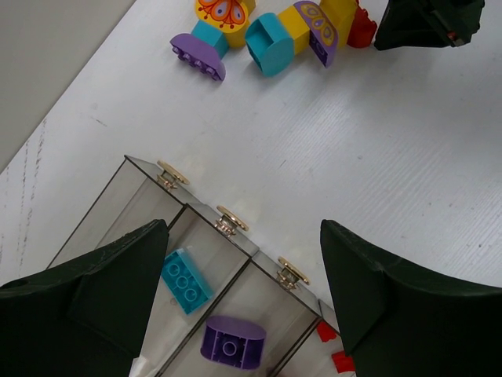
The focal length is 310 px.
Work out how far left or right the yellow brick at x=290, y=17 is from the claw. Report lengths in cm.
Answer:
Right by 4.3 cm.
Compute the depth of the yellow brick at x=290, y=17 in camera coordinates. Report lengths in cm.
Answer:
30.0 cm.
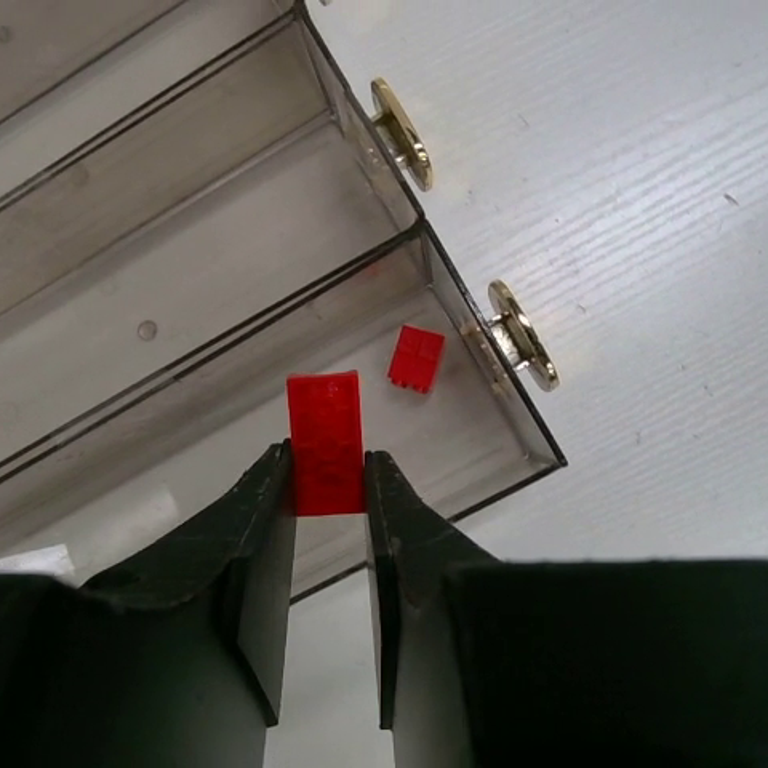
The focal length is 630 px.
Compute the depth of the red lego at x=325, y=424 in camera coordinates. Report lengths in cm.
Answer:
14.1 cm.
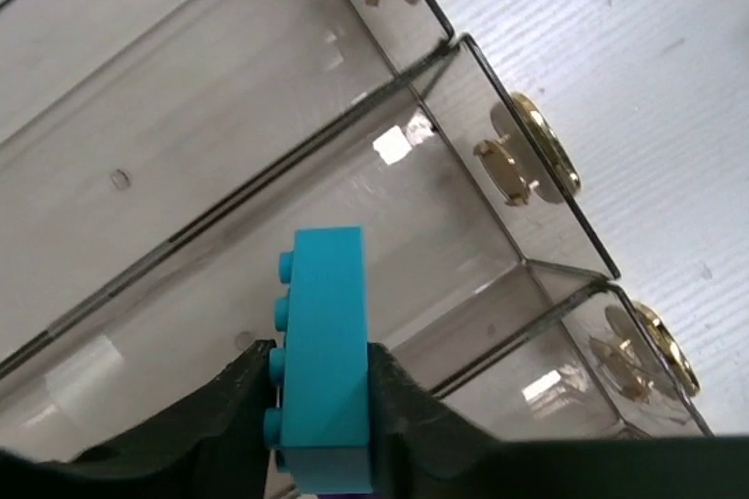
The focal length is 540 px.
Compute the depth of the cyan-teal lego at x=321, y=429 in camera coordinates. Report lengths in cm.
Answer:
11.7 cm.
